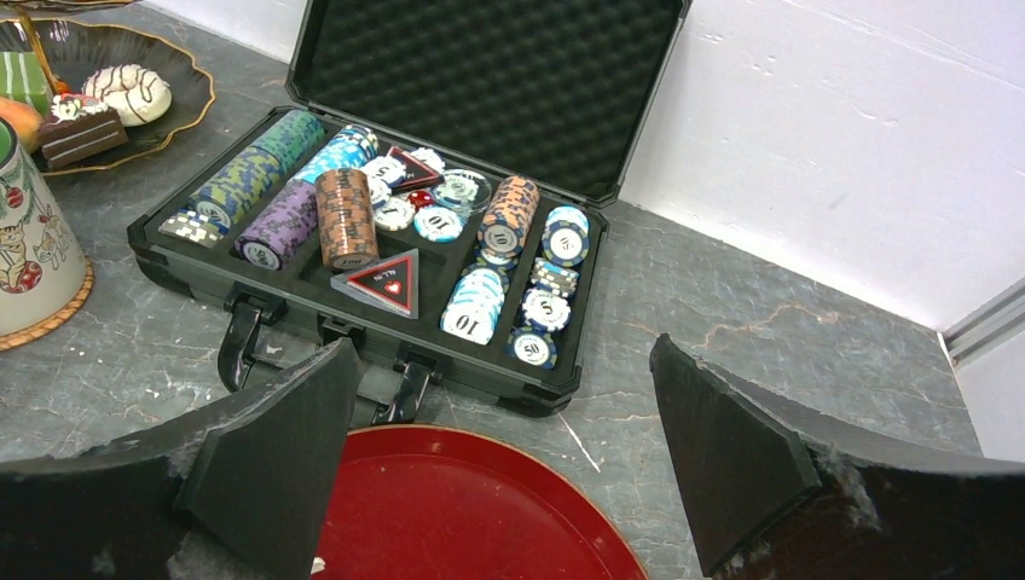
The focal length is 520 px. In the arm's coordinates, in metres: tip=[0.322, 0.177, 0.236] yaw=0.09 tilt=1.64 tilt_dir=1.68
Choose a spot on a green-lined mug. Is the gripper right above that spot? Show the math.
Green-lined mug: at (40, 250)
Where the gripper would land: (421, 571)
Gap right in the image ≈ -0.264 m
Gap up in the image ≈ 0.150 m
Image right, in the arm's axes = (cos(yaw), sin(yaw)) = (cos(0.09), sin(0.09)) = (0.996, 0.090)
Image up, in the arm's axes = (-sin(yaw), cos(yaw)) = (-0.090, 0.996)
Move = gap right × image right + gap up × image up = -0.264 × (0.996, 0.090) + 0.150 × (-0.090, 0.996) = (-0.276, 0.126) m
New position = tip + move = (0.322, 0.177) + (-0.276, 0.126) = (0.046, 0.303) m
Distance to move = √((-0.276)² + 0.126²) = 0.303 m
Lined up (within 0.02 m)? 0.303 ≥ 0.02, so no
